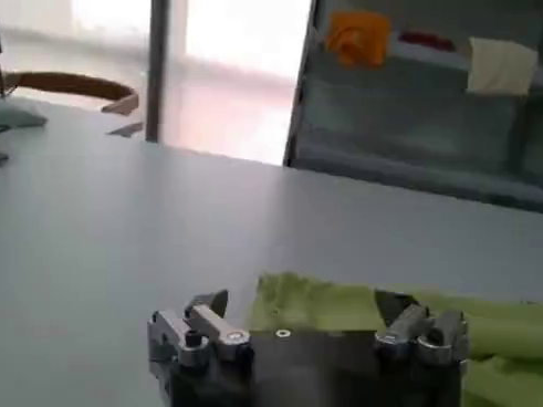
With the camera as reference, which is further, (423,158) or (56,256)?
(423,158)

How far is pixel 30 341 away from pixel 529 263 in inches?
20.37

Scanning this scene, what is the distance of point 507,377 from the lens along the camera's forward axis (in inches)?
9.73

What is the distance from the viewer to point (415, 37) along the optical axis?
121.5 centimetres

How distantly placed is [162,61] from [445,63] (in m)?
1.244

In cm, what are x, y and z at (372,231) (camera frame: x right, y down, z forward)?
(12.8, 3.6, 46.1)

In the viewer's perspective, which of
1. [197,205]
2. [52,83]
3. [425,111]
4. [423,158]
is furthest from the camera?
[52,83]

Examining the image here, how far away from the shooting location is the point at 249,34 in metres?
1.642

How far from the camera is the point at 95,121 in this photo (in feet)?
2.558

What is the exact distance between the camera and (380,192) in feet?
2.056

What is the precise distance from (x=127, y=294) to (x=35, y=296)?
60 mm

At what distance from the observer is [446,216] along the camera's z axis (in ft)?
1.862

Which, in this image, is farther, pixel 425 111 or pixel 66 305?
pixel 425 111

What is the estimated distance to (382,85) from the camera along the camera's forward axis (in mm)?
1466

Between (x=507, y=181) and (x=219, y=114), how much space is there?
4.082 feet

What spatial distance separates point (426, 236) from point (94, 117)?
719mm

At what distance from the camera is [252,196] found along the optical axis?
513mm

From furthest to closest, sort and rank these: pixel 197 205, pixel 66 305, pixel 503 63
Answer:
1. pixel 503 63
2. pixel 197 205
3. pixel 66 305

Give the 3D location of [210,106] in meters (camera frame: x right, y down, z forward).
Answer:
(-0.292, -0.466, 1.771)

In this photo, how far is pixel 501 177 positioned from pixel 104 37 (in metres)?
1.822

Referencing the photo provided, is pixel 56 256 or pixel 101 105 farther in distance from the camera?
pixel 101 105

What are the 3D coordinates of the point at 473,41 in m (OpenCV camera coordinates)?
(0.607, -0.486, 1.075)

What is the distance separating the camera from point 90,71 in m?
1.810
